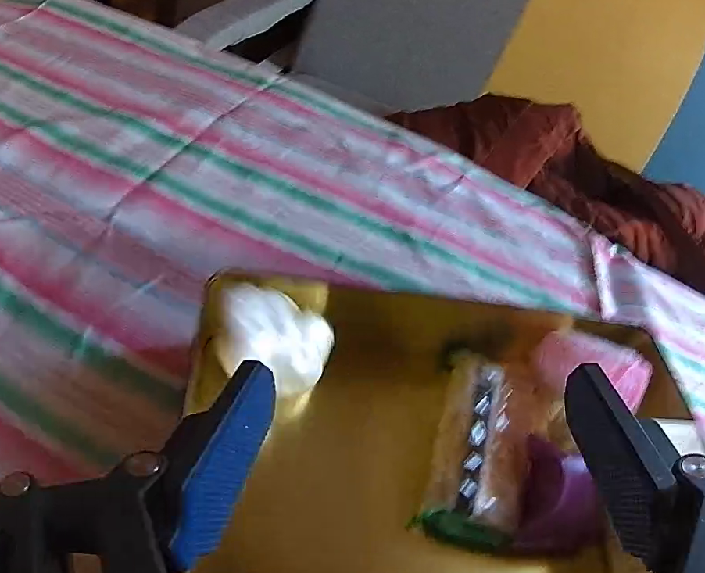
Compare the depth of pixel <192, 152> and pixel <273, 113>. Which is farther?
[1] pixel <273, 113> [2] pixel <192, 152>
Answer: 1
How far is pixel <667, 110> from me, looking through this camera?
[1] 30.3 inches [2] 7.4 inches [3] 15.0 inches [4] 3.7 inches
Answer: 1
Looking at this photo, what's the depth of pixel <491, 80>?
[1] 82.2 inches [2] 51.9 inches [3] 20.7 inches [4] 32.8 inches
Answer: 4
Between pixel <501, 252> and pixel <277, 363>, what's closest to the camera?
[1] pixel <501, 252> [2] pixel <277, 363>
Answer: 2
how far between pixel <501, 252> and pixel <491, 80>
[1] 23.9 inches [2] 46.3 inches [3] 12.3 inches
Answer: 1
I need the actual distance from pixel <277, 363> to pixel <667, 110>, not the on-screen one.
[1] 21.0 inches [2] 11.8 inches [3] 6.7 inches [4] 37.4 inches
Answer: 4
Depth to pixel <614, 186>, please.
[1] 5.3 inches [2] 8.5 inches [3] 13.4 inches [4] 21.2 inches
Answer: 4
